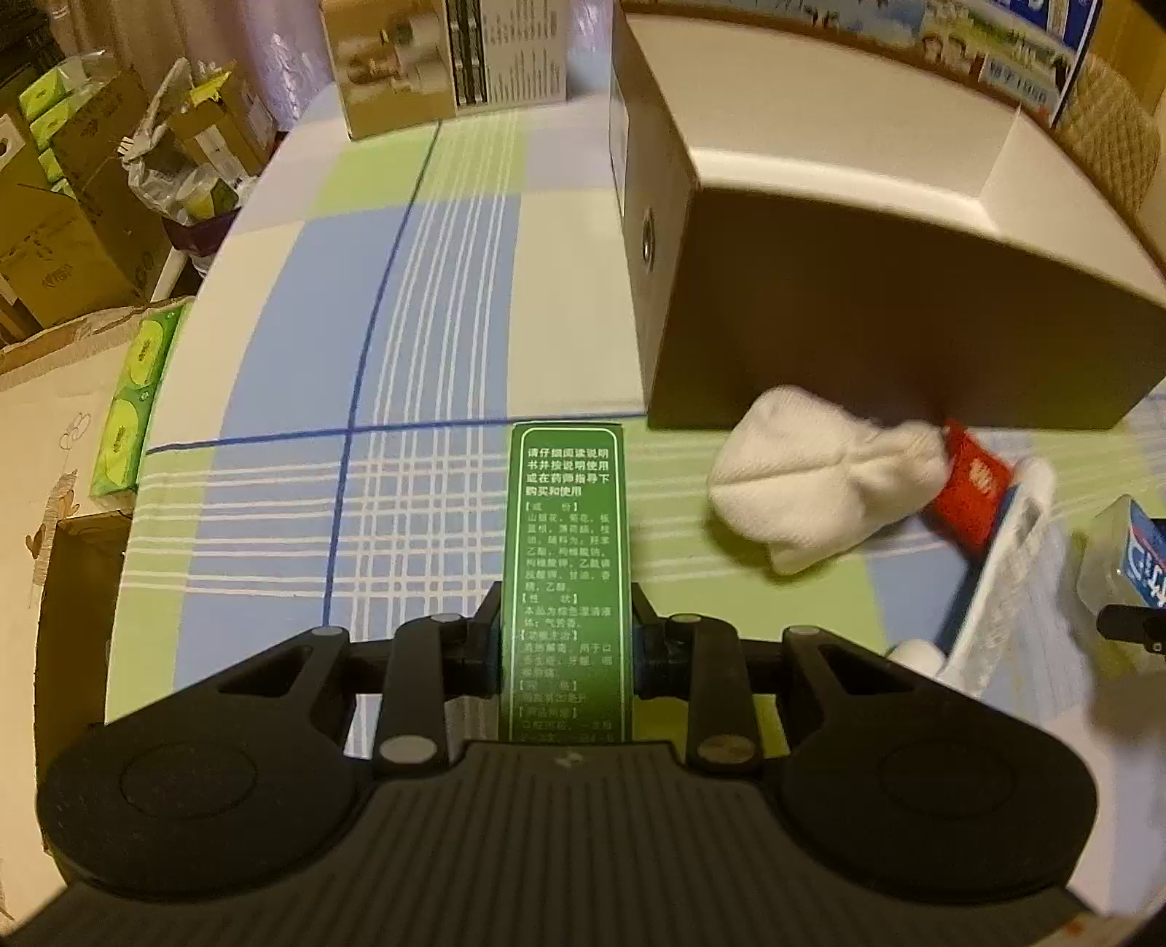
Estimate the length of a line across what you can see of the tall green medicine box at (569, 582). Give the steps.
Physical size ~ 2.8 cm
Edges: (503, 582), (630, 583)
Size in pixels = sqrt((630 - 503)**2 + (583 - 582)**2) = 127 px
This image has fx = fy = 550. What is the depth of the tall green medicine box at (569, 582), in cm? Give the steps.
Depth = focal length * physical size / size in pixels = 550 * 2.8 / 127 = 12.1 cm
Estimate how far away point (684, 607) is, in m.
0.195
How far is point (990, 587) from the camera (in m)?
0.167
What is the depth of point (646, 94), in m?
0.177
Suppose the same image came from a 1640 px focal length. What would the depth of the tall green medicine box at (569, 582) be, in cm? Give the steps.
Depth = focal length * physical size / size in pixels = 1640 * 2.8 / 127 = 36.2 cm
